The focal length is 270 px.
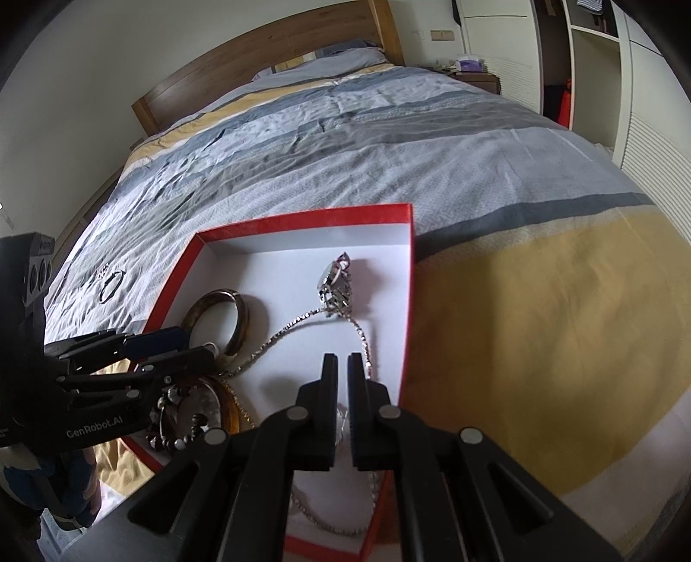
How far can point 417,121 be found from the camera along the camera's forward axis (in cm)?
35.3

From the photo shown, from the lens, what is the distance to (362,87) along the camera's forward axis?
680mm

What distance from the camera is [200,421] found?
0.15 meters

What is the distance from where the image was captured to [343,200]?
0.25 meters

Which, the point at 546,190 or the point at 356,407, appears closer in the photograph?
the point at 356,407

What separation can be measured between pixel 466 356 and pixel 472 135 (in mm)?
306

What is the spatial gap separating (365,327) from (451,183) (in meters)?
0.16

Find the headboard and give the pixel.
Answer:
(259, 56)

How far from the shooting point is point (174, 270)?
0.21 metres

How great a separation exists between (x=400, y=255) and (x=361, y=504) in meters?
0.17

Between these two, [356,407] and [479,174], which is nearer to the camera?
[356,407]

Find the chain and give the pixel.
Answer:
[281, 333]

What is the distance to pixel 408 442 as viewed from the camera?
0.211 feet

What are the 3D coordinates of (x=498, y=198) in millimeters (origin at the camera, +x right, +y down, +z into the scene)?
(135, -80, 190)

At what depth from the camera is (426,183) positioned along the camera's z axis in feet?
0.76

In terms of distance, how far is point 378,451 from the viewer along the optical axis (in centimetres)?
6.7

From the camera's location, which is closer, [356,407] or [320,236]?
[356,407]

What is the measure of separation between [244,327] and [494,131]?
39.7cm

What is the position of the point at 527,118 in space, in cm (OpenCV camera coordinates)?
(31.9, -29.6, 29.8)
